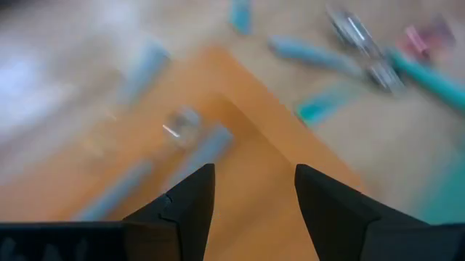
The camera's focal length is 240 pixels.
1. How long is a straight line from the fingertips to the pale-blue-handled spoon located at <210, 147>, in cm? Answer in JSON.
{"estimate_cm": 13.8}
